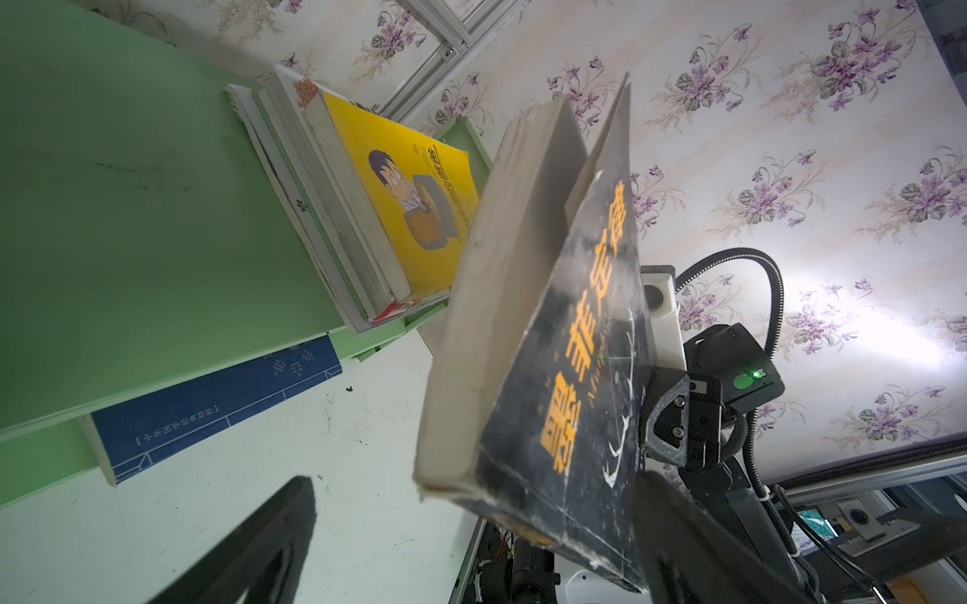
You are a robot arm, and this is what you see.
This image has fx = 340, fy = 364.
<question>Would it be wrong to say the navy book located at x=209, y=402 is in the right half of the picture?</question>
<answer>yes</answer>
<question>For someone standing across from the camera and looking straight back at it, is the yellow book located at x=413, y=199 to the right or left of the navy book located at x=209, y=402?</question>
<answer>left</answer>
